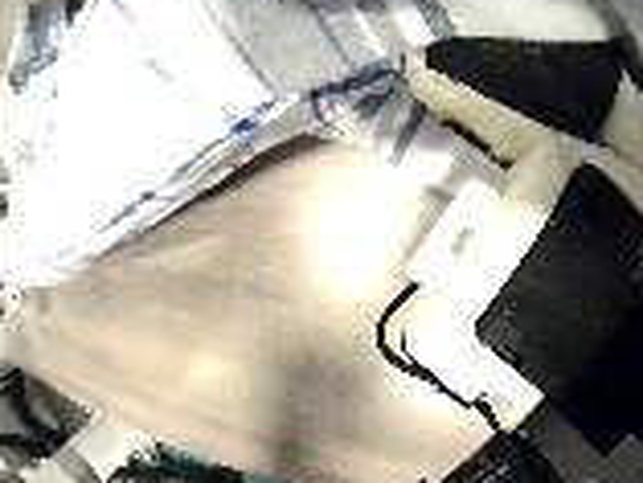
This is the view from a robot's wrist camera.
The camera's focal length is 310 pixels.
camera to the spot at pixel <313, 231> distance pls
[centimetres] Estimated at 19 centimetres.
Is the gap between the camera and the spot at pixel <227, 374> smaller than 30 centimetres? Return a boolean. true
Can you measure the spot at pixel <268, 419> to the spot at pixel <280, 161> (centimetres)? Straight line: 21 centimetres.
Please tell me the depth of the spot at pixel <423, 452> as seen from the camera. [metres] About 0.20 metres from the camera.
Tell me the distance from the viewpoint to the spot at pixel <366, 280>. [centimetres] 19 centimetres, roughly.
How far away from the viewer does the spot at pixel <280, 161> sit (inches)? The spot at pixel <280, 161> sits about 7 inches away.
